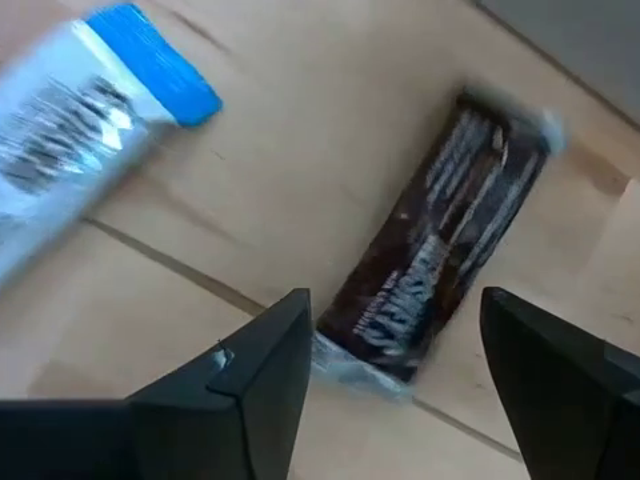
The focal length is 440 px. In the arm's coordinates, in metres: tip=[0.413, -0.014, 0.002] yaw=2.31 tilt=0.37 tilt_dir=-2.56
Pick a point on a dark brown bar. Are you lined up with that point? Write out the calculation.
Dark brown bar: pixel (451, 240)
Where the gripper would land: (409, 311)
Gap right in the picture: about 0.011 m
Gap up in the picture: about 0.018 m
Picture right, in the arm's axes = (cos(yaw), sin(yaw)) = (cos(2.31), sin(2.31)) = (-0.674, 0.739)
Picture up, in the arm's axes = (-sin(yaw), cos(yaw)) = (-0.739, -0.674)
Move = gap right * picture right + gap up * picture up = 0.011 * (-0.674, 0.739) + 0.018 * (-0.739, -0.674) = (-0.021, -0.004) m
Goal = tip + move = (0.413, -0.014) + (-0.021, -0.004) = (0.392, -0.018) m
Length of the move = sqrt((-0.021)^2 + (-0.004)^2) = 0.021 m
Lined up (within 0.02 m)? 0.021 >= 0.02, so no
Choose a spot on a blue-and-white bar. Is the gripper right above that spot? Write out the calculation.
Blue-and-white bar: pixel (55, 127)
Where the gripper would land: (409, 311)
Gap right in the picture: about -0.081 m
Gap up in the picture: about 0.044 m
Picture right, in the arm's axes = (cos(yaw), sin(yaw)) = (cos(2.31), sin(2.31)) = (-0.674, 0.739)
Picture up, in the arm's axes = (-sin(yaw), cos(yaw)) = (-0.739, -0.674)
Move = gap right * picture right + gap up * picture up = -0.081 * (-0.674, 0.739) + 0.044 * (-0.739, -0.674) = (0.022, -0.090) m
Goal = tip + move = (0.413, -0.014) + (0.022, -0.090) = (0.435, -0.104) m
Length of the move = sqrt(0.022^2 + (-0.090)^2) = 0.093 m
Lined up (within 0.02 m)? 0.093 >= 0.02, so no
